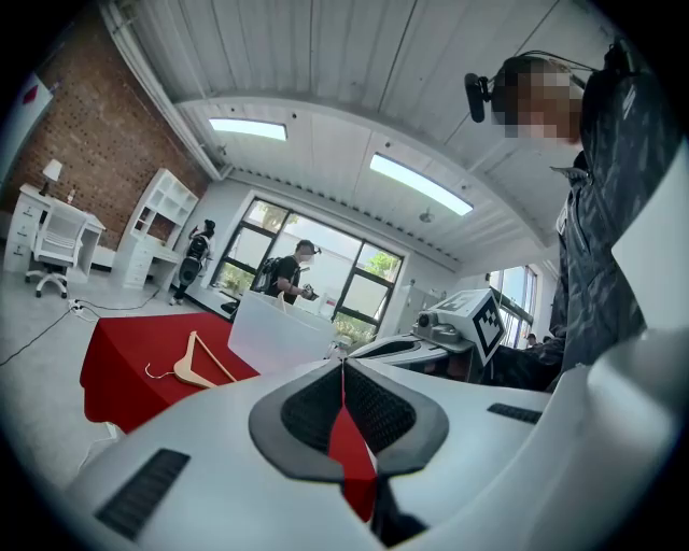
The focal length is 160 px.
Q: Where along the depth axis is pixel (402, 201), counting from the camera? Answer in a sentence.
A: The estimated depth of pixel (402, 201) from the camera is 2.48 m.
Q: What's the camera depth reading for pixel (315, 339)? Answer in a sentence.
A: The distance between the camera and pixel (315, 339) comes out to 0.46 m.
Q: Looking at this photo, what's the depth of pixel (279, 158)? Tell me briefly.
A: Pixel (279, 158) has a depth from the camera of 2.40 m.
Q: please estimate depth for pixel (347, 319)
Tell me briefly.
A: The photo places pixel (347, 319) at a depth of 3.37 m.
Q: Pixel (224, 206) is how far from the camera? Tell me briefly.
A: Pixel (224, 206) lies at roughly 3.03 m from the camera.
